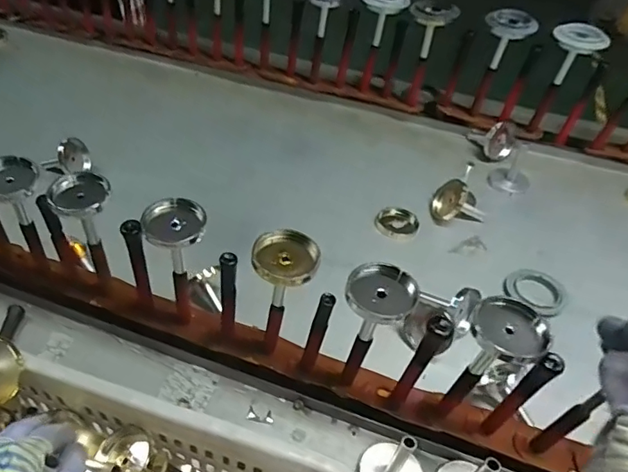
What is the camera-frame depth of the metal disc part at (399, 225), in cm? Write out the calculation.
Opposite edges: (373, 223), (419, 223)
Physical size parallel to the image plane ≈ 7.2 cm
Size in the image = 419 − 373 = 46 px
Focal length ≈ 500 px
Depth = focal length × physical size / size in the image = 500 × 7.2 / 46 = 78.3 cm
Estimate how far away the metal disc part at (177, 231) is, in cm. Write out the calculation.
Opposite edges: (179, 197), (179, 274)
Physical size parallel to the image plane ≈ 8.2 cm
Size in the image = 274 − 197 = 77 px
Depth = focal length × physical size / size in the image = 500 × 8.2 / 77 = 53.2 cm
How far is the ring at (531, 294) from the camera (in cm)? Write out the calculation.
Opposite edges: (508, 274), (564, 307)
Physical size parallel to the image plane ≈ 9.1 cm
Size in the image = √((564 − 508)² + (307 − 274)²) = 65 px
Depth = focal length × physical size / size in the image = 500 × 9.1 / 65 = 70.0 cm
